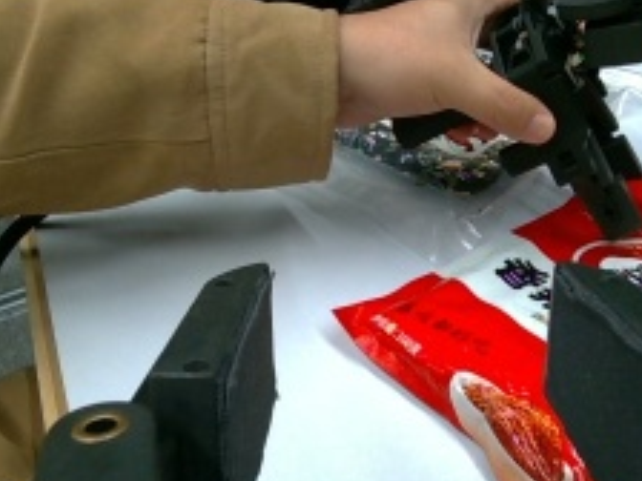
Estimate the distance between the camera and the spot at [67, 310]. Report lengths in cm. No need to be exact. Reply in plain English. I'd say 36 cm.
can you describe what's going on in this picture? a person in a tan sleeve is reaching in from the left and holding a black mechanical device over a white tabletop. there's a red food packet on the table, with clear plastic bags of something dark and speckled behind it. two dark gripper jaws stick into view at the bottom.
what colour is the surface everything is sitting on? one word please white
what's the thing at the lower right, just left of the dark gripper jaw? it's a shiny red food packet with a picture of shredded orange-red food in a white spoon or dish.
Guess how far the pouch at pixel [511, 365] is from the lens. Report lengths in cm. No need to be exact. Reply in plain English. Roughly 27 cm from the viewpoint.
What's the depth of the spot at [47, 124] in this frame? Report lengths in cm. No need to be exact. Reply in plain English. Roughly 30 cm from the viewpoint.
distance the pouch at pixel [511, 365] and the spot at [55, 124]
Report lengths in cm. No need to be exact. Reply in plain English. Looks like 24 cm.
